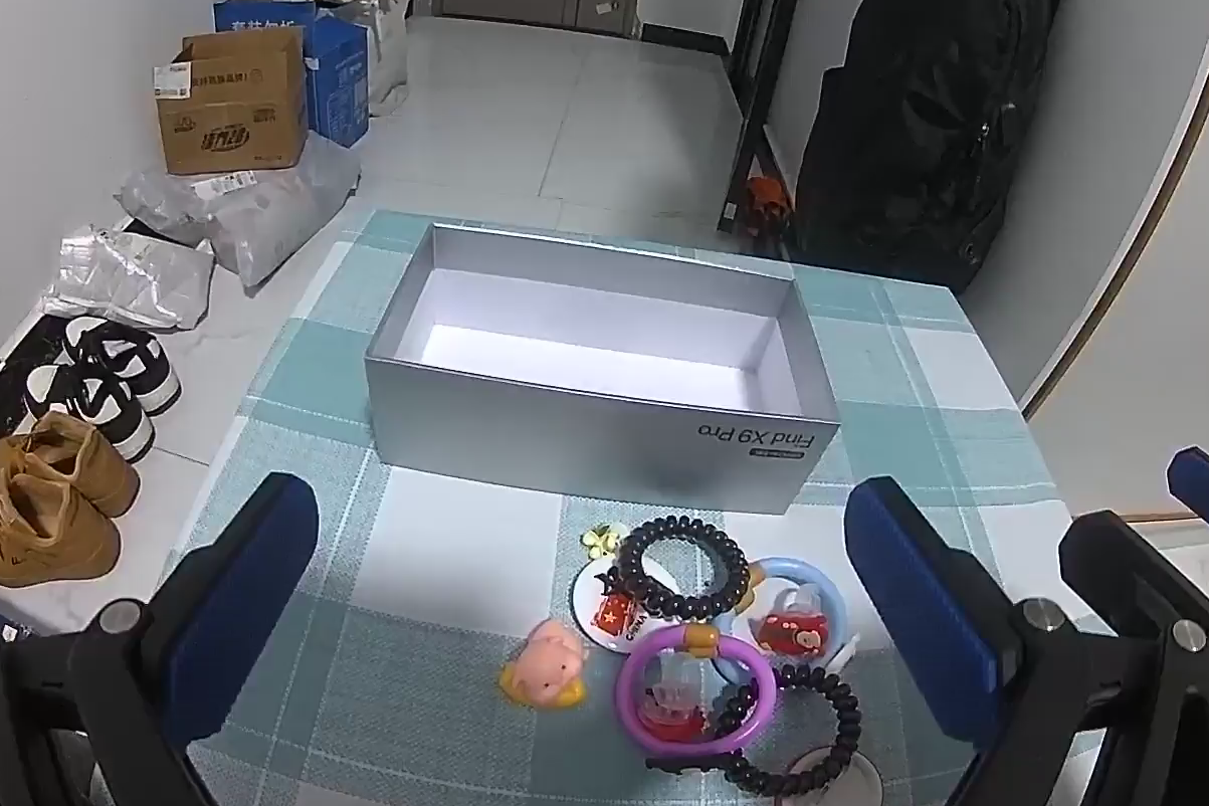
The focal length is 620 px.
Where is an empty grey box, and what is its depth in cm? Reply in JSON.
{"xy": [600, 420], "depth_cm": 22.3}
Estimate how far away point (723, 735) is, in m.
0.167
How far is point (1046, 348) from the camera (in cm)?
44.2
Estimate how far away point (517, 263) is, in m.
0.299
